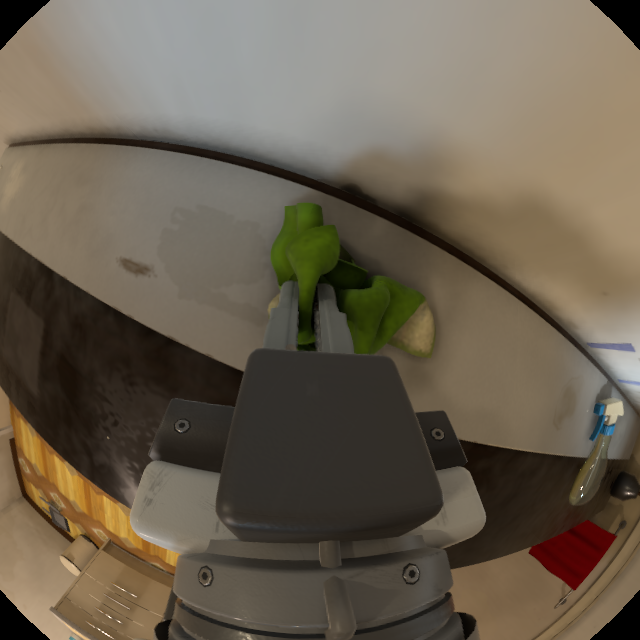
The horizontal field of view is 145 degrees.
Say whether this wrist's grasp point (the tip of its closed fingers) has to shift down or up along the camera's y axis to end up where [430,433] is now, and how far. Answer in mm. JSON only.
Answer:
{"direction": "down", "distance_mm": 48}

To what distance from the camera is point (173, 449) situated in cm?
4.7

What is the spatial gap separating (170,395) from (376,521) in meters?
0.207

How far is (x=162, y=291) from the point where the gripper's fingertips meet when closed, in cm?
11.6

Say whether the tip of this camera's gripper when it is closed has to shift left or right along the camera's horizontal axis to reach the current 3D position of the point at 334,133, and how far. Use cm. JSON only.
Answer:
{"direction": "right", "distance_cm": 1.8}

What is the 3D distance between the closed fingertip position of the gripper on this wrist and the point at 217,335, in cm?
7.4

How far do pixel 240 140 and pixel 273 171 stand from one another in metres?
0.041

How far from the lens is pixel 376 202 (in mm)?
198

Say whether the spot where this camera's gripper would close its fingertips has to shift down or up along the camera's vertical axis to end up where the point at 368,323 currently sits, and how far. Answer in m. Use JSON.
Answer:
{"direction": "down", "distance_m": 0.019}

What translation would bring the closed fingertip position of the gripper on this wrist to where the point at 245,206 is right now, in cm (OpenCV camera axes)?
(-5.0, -7.2, 1.1)

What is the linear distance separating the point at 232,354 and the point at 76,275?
0.186m

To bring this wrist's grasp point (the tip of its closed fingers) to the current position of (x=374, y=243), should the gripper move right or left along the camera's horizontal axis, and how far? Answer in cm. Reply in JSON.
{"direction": "right", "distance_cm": 5.1}

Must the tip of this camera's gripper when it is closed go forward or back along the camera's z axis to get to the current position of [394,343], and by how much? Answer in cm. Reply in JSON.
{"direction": "forward", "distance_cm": 1.9}

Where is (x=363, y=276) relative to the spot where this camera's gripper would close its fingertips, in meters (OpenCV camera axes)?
(0.038, -0.012, 0.001)

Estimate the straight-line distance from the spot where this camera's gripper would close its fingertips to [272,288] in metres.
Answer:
0.030

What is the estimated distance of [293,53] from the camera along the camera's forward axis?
7.4cm

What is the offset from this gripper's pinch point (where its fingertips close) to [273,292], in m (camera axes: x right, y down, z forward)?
(-0.025, -0.003, 0.013)

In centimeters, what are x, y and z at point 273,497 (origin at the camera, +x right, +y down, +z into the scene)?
(-0.6, 2.2, 2.5)

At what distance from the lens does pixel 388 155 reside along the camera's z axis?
0.443ft

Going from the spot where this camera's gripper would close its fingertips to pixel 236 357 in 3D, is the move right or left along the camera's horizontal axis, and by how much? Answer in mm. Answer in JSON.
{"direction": "left", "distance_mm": 53}
